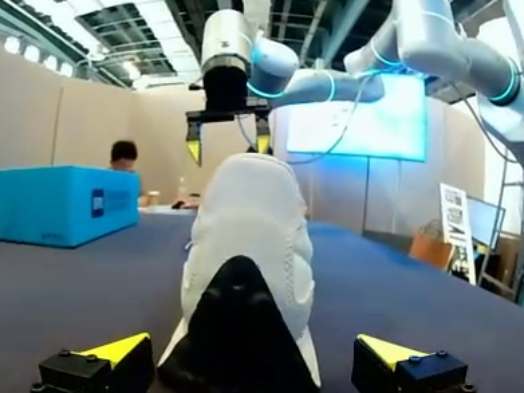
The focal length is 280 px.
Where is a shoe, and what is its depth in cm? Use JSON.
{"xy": [240, 356], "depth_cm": 12.3}
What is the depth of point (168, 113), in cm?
245.5
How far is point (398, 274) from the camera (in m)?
0.399
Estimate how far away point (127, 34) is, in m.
4.014
